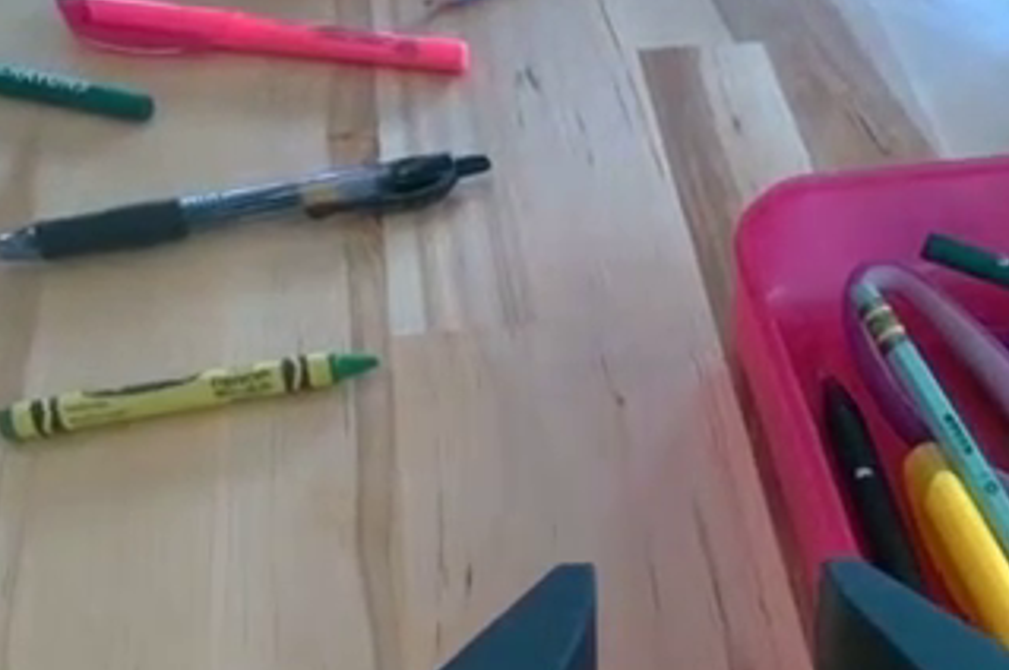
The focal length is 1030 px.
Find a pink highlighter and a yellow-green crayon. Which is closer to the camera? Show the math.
Pink highlighter: at (118, 23), depth ~ 33.0 cm
Yellow-green crayon: at (39, 418), depth ~ 24.9 cm
Compare the depths: 24.9 < 33.0
Closer to the camera: yellow-green crayon
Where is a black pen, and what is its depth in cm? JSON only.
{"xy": [400, 184], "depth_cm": 29.7}
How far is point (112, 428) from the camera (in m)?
0.25
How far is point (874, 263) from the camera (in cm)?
27.8
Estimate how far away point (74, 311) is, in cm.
27.4
